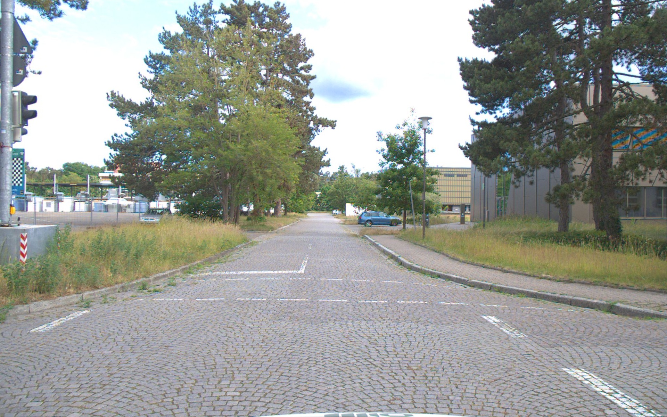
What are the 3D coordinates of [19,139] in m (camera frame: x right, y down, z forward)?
(-6.09, -1.20, 10.69)

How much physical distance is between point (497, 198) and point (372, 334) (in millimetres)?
51635

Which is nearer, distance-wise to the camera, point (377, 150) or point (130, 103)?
point (377, 150)

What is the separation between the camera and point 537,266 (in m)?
14.3

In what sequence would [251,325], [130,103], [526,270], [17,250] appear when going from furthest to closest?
[130,103] > [526,270] > [17,250] > [251,325]

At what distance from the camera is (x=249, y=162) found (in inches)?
1578

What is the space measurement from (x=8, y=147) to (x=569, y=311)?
10.4 meters

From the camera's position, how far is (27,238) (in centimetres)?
981

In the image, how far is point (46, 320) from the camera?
8106 millimetres

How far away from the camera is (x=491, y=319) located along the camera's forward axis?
8.20 meters

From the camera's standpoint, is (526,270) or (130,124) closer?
(526,270)

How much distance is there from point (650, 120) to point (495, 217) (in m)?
25.9

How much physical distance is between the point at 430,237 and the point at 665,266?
13000mm

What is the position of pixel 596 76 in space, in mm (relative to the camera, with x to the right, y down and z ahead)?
(12245, -5826, 26615)

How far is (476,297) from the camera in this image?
35.8 feet

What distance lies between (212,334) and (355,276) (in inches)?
264

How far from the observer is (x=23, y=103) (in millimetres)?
10399

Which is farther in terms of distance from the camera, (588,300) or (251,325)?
(588,300)

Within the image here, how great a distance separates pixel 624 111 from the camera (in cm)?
2140

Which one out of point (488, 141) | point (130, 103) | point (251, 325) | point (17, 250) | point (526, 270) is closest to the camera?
point (251, 325)

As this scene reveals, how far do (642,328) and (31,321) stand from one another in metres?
8.70

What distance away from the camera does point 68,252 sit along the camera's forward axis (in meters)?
10.9

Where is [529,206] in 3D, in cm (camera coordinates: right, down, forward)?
(1623, 8, 4764)
